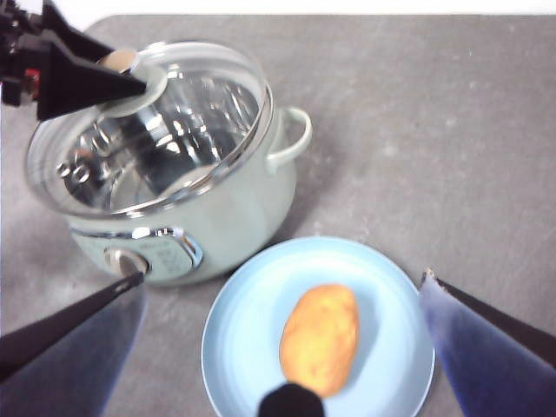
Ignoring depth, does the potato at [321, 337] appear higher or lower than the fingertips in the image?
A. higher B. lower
B.
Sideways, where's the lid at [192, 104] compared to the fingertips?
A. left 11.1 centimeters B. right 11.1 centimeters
A.
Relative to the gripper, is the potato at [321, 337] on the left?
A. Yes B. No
B.
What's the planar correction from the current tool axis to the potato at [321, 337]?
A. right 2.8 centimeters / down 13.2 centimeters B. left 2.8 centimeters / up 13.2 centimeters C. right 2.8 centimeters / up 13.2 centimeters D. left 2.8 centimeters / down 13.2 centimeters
A.
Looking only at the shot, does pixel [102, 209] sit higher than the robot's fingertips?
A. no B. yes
B.
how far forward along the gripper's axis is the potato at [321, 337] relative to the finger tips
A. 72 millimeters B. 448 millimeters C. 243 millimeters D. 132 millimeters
D.
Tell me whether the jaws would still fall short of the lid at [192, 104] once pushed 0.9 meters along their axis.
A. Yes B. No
B.
